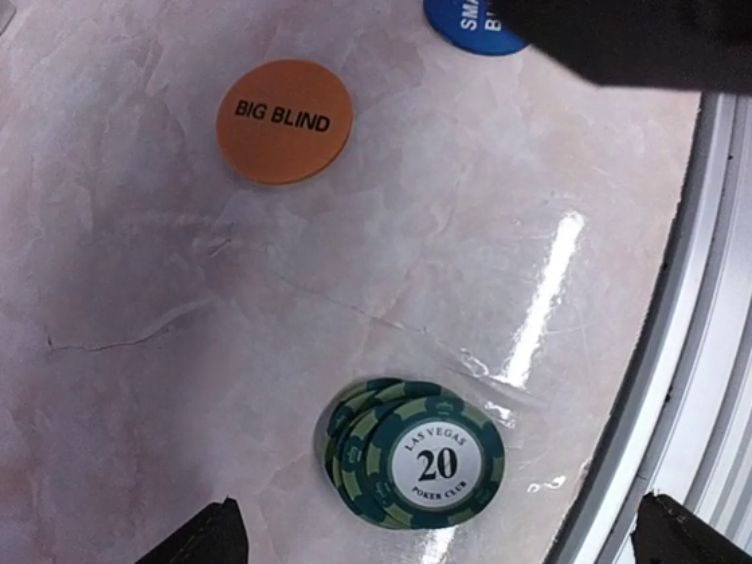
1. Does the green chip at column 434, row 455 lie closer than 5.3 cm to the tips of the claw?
yes
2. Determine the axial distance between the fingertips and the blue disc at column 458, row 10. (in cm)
approximately 13.5 cm
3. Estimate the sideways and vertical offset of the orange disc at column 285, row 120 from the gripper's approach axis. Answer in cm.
left 5.1 cm / up 7.5 cm
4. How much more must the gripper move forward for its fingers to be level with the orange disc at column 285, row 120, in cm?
approximately 10.0 cm
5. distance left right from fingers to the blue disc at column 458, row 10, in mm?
right 10 mm
